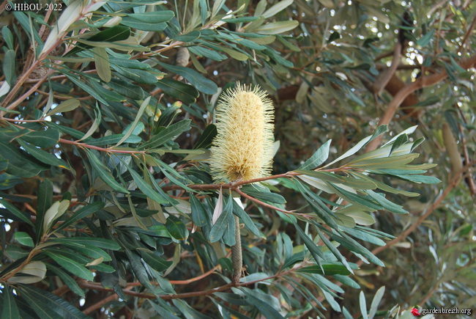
Need the bigger of the dark green leaf at column 96, row 242 and the yellow flower brush. yellow flower brush
what is distance of the stem at column 236, row 254 to the camera
(in inches) Number only. 31.3
Across, is the yellow flower brush bigger than 1 inch? Yes.
How far is it from the dark green leaf at column 96, row 242 over to the yellow flower brush at column 243, row 136? (in inches) Number only. 8.2
would the stem at column 236, row 254 be more than 1 inch across No.
Distance between the stem at column 236, row 254 and the narrow elongated leaf at column 193, row 78 please
(in inches) Number only. 8.9
